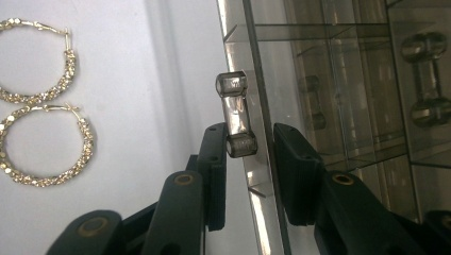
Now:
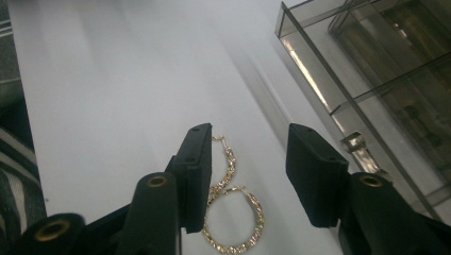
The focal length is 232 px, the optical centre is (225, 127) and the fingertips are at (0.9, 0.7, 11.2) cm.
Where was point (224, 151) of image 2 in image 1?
[63, 54]
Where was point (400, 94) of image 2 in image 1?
[311, 59]
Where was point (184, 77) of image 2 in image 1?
out of view
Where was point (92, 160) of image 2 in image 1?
out of view
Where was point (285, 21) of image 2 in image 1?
out of view
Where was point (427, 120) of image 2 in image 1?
[323, 97]
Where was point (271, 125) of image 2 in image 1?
[153, 41]
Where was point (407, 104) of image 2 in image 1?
[313, 74]
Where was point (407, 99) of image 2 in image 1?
[315, 68]
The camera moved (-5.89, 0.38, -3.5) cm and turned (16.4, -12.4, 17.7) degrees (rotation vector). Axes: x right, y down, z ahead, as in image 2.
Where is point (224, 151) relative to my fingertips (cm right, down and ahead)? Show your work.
Match in image 1: (63, 54)
Lens distortion: small
With the camera's turn undone = (63, 54) rotated by (-16.4, 12.4, -17.7) degrees = (128, 164)
Disparity in x = 128 - 224 = -96 px
Pixels from centre = 128 - 225 = -97 px
Depth = (focal length * move right - pixels from centre * move ahead) / disparity = (232 * (-5.89) - (-97) * (-3.5)) / (-96) = (-1366.48 - 339.5) / (-96) = -1705.98 / (-96) = 17.8 cm
Right of the camera = (x - centre x) * depth / focal length = (224 - 225) * 17.8 / 232 = -0.1 cm
Down from the camera = (y - centre y) * depth / focal length = (151 - 127) * 17.8 / 232 = 1.8 cm
Offset = (right, down, depth) - fingertips = (-0.1, 1.8, 17.8) - (0.9, 0.7, 11.2) = (-1.0, 1.1, 6.6) cm
Between the fingers? no
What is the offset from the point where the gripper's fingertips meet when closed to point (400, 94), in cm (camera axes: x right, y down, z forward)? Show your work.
Match in image 1: (311, 59)
Lens distortion: small
With the camera's turn undone = (311, 59) rotated by (-16.4, 12.4, -17.7) degrees = (349, 92)
Disparity in x = 349 - 400 = -51 px
Pixels from centre = 349 - 225 = 124 px
Depth = (focal length * move right - pixels from centre * move ahead) / disparity = (232 * (-5.89) - 124 * (-3.5)) / (-51) = (-1366.48 - (-434)) / (-51) = -932.48 / (-51) = 18.3 cm
Right of the camera = (x - centre x) * depth / focal length = (400 - 225) * 18.3 / 232 = 13.8 cm
Down from the camera = (y - centre y) * depth / focal length = (94 - 127) * 18.3 / 232 = -2.6 cm
Offset = (right, down, depth) - fingertips = (13.8, -2.6, 18.3) - (0.9, 0.7, 11.2) = (12.9, -3.3, 7.1) cm
Between the fingers? no
